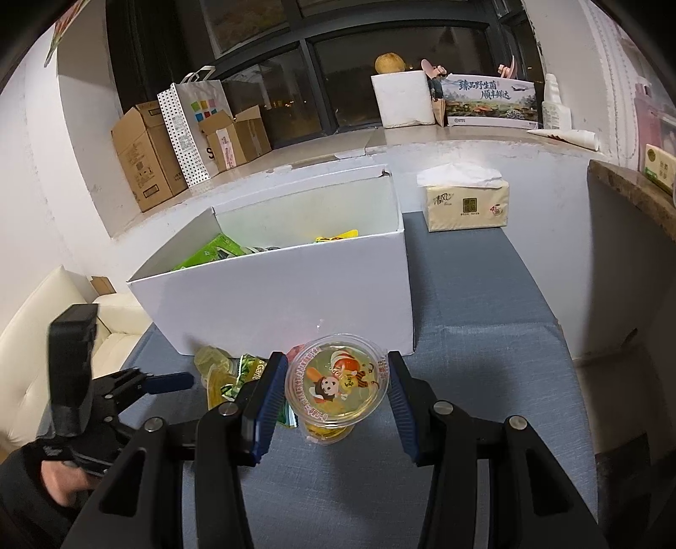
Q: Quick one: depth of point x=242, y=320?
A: approx. 22.1 cm
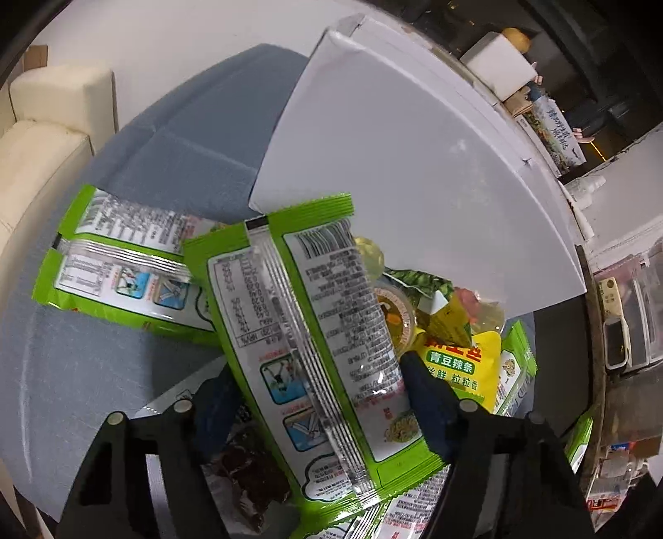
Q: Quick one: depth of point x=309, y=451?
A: approx. 8.3 cm
